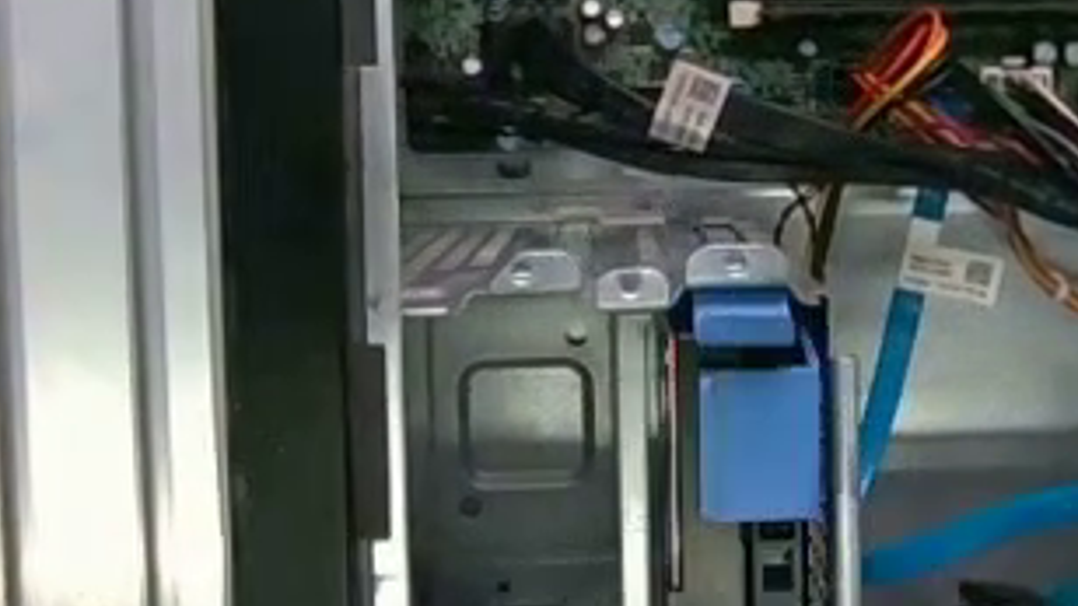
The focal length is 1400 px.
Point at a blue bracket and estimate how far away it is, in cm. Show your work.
Pixel: (761, 394)
Endpoints: (757, 287), (765, 518)
Apparent size = √((765 - 757)² + (518 - 287)²) = 231 px
True size ≈ 4.0 cm
Distance from the camera = focal length × true size / apparent size = 1400 × 4.0 / 231 = 24.2 cm
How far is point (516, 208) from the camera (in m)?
0.384
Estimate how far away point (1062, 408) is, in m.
0.399
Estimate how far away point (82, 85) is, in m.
0.386
